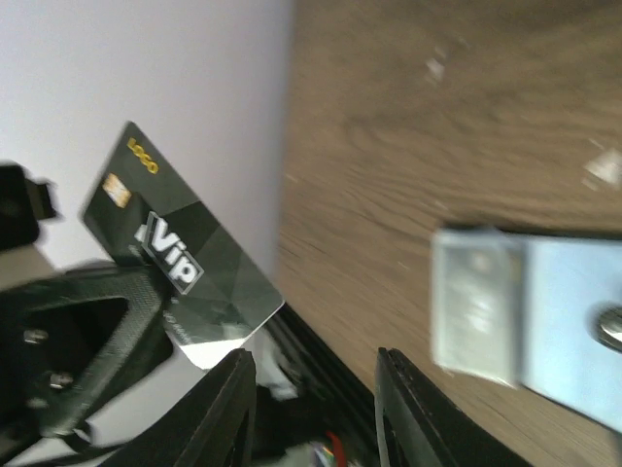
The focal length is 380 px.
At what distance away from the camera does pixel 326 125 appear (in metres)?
0.50

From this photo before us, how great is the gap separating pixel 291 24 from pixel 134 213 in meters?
0.56

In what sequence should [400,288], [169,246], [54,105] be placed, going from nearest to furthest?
1. [169,246]
2. [400,288]
3. [54,105]

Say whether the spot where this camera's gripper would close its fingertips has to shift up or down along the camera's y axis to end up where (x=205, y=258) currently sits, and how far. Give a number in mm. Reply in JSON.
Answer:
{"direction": "up", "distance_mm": 26}

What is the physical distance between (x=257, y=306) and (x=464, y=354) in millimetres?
193

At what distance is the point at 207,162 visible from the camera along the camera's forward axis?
25.95 inches

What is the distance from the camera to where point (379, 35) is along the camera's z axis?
0.39 m

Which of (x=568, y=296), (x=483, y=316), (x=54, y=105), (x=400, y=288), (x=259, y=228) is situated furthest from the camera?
(x=259, y=228)

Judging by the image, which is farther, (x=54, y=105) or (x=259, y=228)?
(x=259, y=228)

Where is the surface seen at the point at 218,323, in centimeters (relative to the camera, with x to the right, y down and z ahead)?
(-3.3, 3.2, 13.5)

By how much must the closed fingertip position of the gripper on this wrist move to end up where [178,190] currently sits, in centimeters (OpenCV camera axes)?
(-4.8, -5.0, 4.0)

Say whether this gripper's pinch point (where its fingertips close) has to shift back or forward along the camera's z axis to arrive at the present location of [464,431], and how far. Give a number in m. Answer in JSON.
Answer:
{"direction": "back", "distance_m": 0.038}

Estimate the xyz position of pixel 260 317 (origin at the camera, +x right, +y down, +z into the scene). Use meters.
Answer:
(-0.016, 0.029, 0.129)

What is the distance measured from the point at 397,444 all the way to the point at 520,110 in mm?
241

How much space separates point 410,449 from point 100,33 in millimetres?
671

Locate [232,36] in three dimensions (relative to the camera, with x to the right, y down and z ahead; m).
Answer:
(-0.127, -0.328, 0.627)

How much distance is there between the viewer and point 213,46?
61.9cm

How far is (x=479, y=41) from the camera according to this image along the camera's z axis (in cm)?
27.5

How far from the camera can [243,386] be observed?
8.6 cm

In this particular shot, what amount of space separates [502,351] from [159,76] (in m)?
0.60

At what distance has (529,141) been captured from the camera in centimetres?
24.3

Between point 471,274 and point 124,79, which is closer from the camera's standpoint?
point 471,274

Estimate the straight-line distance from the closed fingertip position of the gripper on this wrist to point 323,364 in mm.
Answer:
448

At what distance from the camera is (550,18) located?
8.99 inches

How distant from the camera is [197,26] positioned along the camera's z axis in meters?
0.60

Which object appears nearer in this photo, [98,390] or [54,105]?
[98,390]

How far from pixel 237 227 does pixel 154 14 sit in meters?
0.37
